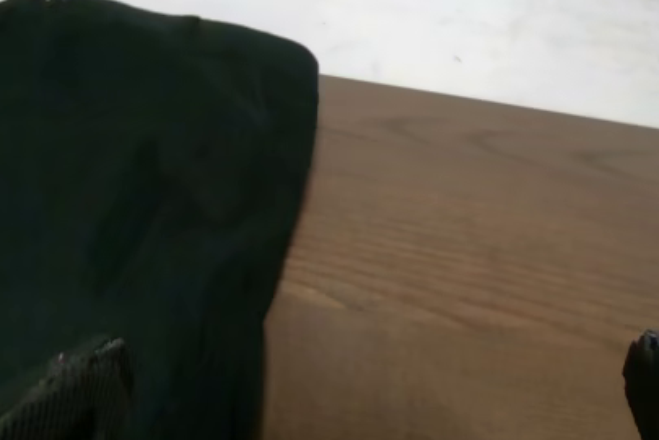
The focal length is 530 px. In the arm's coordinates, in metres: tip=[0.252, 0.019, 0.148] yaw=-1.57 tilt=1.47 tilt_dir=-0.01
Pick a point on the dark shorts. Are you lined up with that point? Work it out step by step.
Dark shorts: pixel (70, 191)
Spot straight below the gripper: below the image
Gap right in the image ≈ -0.149 m
Gap up in the image ≈ 0.162 m
Image right, in the arm's axes = (cos(yaw), sin(yaw)) = (cos(-1.57), sin(-1.57)) = (0.001, -1.000)
Image up, in the arm's axes = (-sin(yaw), cos(yaw)) = (1.000, 0.001)
Move = gap right × image right + gap up × image up = -0.149 × (0.001, -1.000) + 0.162 × (1.000, 0.001) = (0.162, 0.149) m
Goal = tip + move = (0.252, 0.019) + (0.162, 0.149) = (0.414, 0.168) m
Length of the move = √(0.162² + 0.149²) = 0.220 m
Lined up (within 0.02 m)? 0.220 ≥ 0.02, so no
